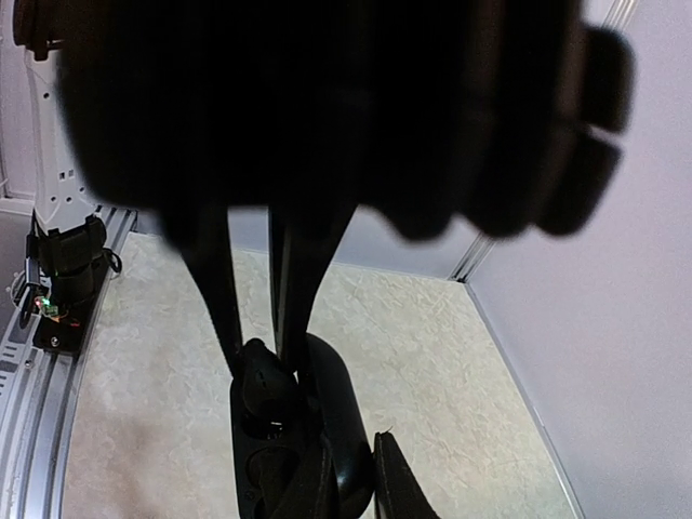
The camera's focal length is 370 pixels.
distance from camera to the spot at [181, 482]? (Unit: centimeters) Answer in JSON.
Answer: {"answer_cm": 31.5}
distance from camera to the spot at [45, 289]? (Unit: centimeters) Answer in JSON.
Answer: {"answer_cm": 36.1}
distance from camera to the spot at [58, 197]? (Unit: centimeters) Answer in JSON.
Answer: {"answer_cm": 29.6}
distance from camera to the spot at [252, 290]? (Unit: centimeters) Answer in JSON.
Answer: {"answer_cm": 57.7}
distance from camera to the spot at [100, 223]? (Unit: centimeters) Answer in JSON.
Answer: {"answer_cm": 36.1}
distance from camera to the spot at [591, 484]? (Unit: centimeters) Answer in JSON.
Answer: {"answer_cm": 44.8}
